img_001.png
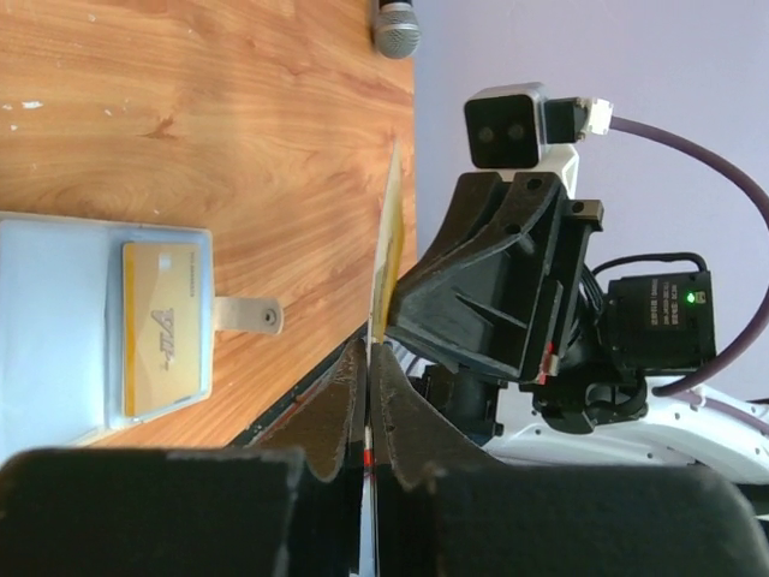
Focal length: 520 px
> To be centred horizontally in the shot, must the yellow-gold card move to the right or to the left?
right
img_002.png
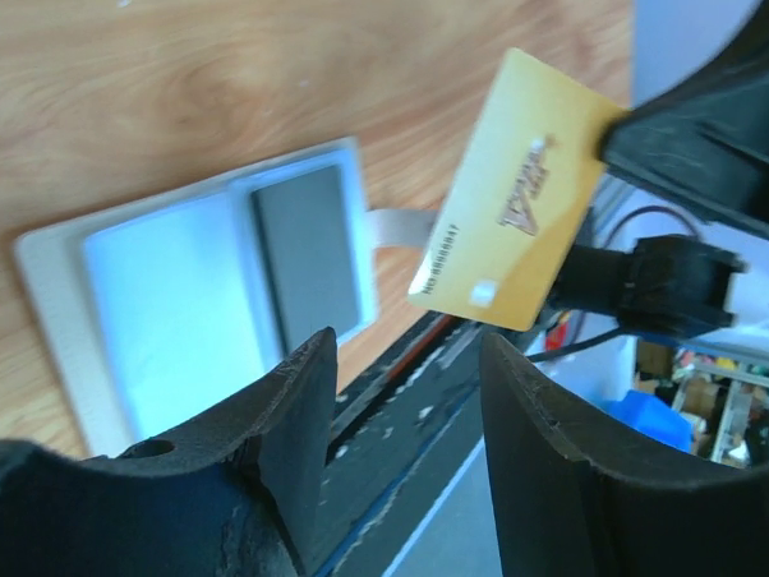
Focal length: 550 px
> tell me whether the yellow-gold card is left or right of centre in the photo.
right
